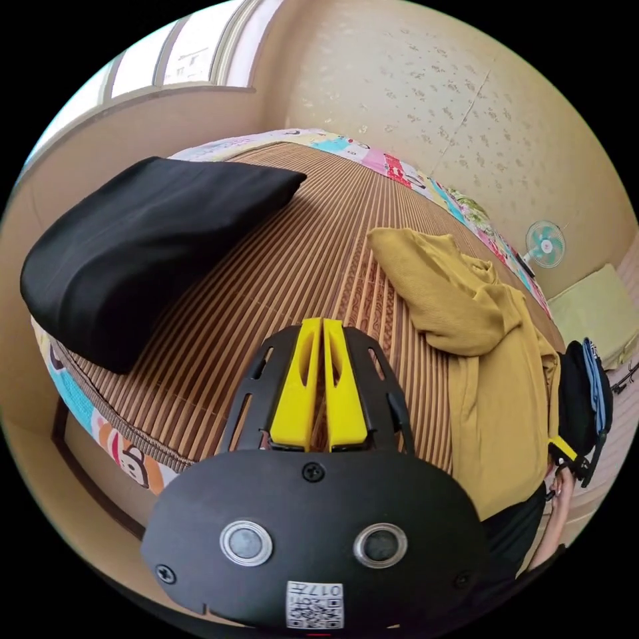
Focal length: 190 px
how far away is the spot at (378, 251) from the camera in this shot 0.189 m.
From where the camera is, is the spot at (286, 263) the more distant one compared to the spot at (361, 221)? No.
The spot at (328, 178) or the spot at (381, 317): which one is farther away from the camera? The spot at (328, 178).
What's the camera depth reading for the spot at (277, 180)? 0.175 m.
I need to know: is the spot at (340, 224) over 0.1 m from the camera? Yes.
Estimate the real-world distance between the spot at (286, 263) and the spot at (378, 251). 0.099 m.
